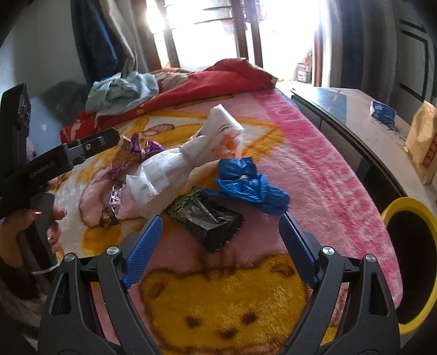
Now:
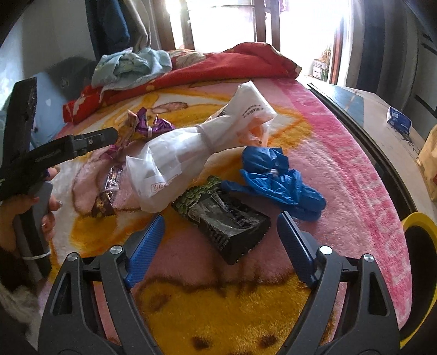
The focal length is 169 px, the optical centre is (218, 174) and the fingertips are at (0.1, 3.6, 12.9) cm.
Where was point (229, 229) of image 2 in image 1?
[207, 225]
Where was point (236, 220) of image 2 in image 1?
[214, 218]
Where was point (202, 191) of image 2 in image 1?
[186, 198]
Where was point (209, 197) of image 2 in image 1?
[192, 202]
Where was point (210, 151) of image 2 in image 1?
[191, 166]
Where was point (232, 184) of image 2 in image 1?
[210, 191]
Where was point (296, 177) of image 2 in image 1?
[262, 180]
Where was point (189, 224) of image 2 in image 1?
[178, 225]
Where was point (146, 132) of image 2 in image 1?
[140, 153]
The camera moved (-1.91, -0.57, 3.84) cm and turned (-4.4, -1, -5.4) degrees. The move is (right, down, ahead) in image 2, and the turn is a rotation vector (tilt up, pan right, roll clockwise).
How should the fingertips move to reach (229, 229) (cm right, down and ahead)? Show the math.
In image 1: (207, 225)
Lens distortion: small
With the camera's turn undone = (207, 225) rotated by (4.4, 1, 5.4) degrees = (206, 210)
Disparity in x = 206 − 229 = -23 px
Pixels from centre = 206 − 218 = -12 px
Depth = (focal length × move right − pixels from centre × move ahead) / disparity = (169 × (-1.91) − (-12) × 3.84) / (-23) = (-322.79 − (-46.08)) / (-23) = -276.71 / (-23) = 12.0 cm
Right of the camera ≈ 0.8 cm
Down from the camera ≈ 4.1 cm
Offset = (right, down, depth) − fingertips = (0.8, 4.1, 12.0) − (0.1, 3.6, 12.9) = (0.7, 0.5, -0.9) cm
Would the fingertips close on that exact spot? yes
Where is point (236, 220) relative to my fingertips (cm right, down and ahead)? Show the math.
In image 1: (214, 218)
Lens distortion: too large to triangulate
Depth by eye ≈ 12.8 cm
Right of the camera = (x − centre x) × depth / focal length = (236 − 218) × 12.8 / 169 = 1.4 cm
Down from the camera = (y − centre y) × depth / focal length = (220 − 174) × 12.8 / 169 = 3.5 cm
Offset = (right, down, depth) − fingertips = (1.4, 3.5, 12.8) − (0.1, 3.6, 12.9) = (1.3, -0.1, -0.1) cm
Would the fingertips close on that exact spot? yes
